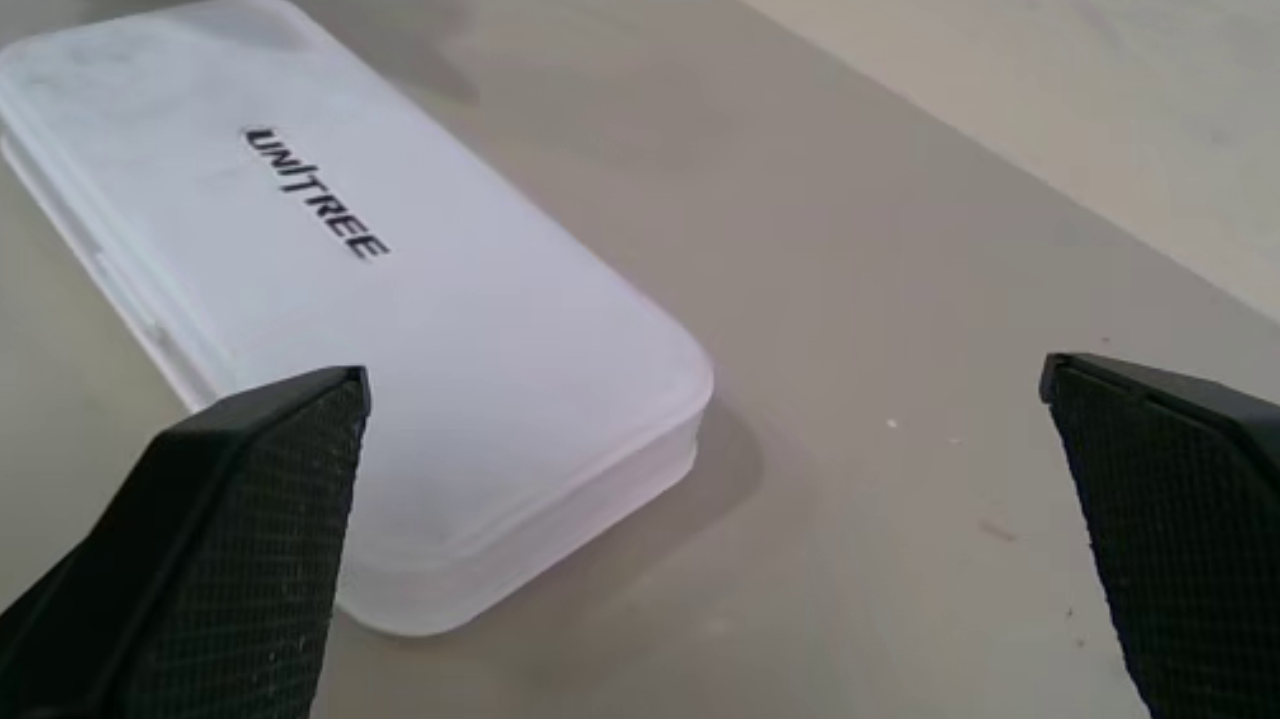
[request] How wide do my fingers need to spread to hold the case at [273, 214]? [cm] Number only.
[reply] 8.7
